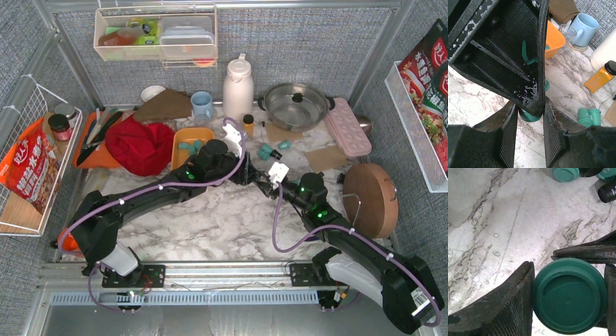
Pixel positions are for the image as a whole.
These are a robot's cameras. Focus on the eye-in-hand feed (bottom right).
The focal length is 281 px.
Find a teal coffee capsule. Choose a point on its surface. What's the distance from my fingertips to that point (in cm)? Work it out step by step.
Where the fingertips would meet: at (562, 269), depth ≈ 15.0 cm
Teal coffee capsule: at (569, 299), depth ≈ 13.1 cm
Forward = object depth - fingertip depth = 13.1 - 15.0 = -1.9 cm
Right of the fingertips ≈ 0.4 cm
Down from the fingertips ≈ 1.2 cm
Straight-line distance = √(forward² + right² + down²) = √((-1.9)² + 0.4² + 1.2²) = 2.3 cm
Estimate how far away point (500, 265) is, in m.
0.33
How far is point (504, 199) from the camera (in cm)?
34.7
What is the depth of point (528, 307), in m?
0.12
